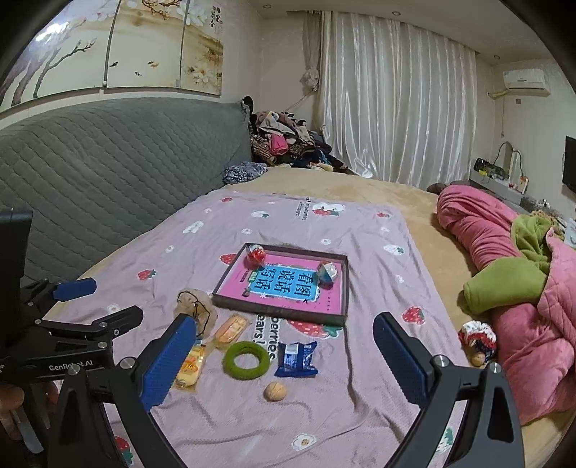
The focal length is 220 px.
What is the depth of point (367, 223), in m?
0.85
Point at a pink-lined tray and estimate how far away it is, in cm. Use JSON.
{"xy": [284, 288], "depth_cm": 54.2}
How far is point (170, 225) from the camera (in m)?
0.78
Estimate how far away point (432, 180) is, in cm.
236.3
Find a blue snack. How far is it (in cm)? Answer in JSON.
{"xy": [295, 358], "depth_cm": 34.8}
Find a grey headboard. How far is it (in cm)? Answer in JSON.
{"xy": [154, 158], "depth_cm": 80.7}
